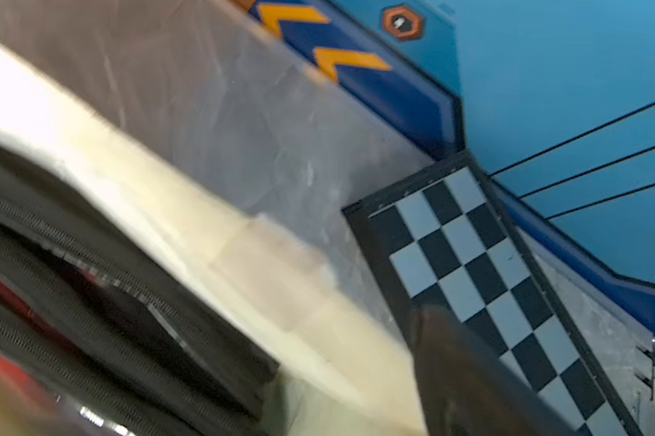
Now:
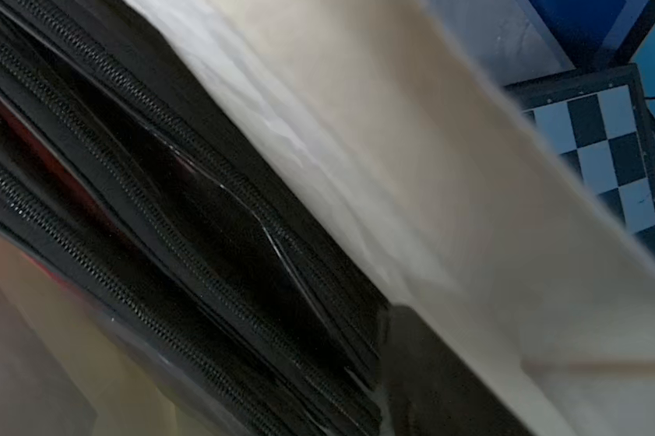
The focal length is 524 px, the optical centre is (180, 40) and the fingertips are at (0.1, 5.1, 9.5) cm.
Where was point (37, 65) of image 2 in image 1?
out of view
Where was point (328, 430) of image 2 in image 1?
out of view
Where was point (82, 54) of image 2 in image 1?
[14, 216]
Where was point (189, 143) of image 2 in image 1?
[88, 256]
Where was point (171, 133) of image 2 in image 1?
[75, 252]
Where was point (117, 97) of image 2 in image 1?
[39, 238]
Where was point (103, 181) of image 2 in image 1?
[37, 292]
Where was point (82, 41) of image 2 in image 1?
[13, 208]
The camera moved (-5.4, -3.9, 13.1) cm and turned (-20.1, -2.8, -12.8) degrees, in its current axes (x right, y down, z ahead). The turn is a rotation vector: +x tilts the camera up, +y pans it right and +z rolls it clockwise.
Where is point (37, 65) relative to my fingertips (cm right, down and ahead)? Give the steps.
In image 1: out of view, so can't triangulate
Estimated depth ≈ 18.3 cm
Right of the camera = (x - centre x) × depth / focal length = (37 - 180) × 18.3 / 524 = -5.0 cm
Down from the camera = (y - centre y) × depth / focal length = (65 - 40) × 18.3 / 524 = 0.9 cm
From the fingertips = (right, down, depth) - fingertips = (-5.0, 0.9, 18.3) - (0.1, 5.1, 9.5) = (-5.1, -4.2, 8.8) cm
Would the fingertips close on that exact spot? no
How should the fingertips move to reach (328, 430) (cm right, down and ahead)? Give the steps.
In image 1: out of view, so can't triangulate
Estimated depth ≈ 21.3 cm
Right of the camera ≈ 6.0 cm
Down from the camera ≈ 14.8 cm
From the fingertips = (right, down, depth) - fingertips = (6.0, 14.8, 21.3) - (0.1, 5.1, 9.5) = (5.9, 9.7, 11.8) cm
Would the fingertips close on that exact spot? no
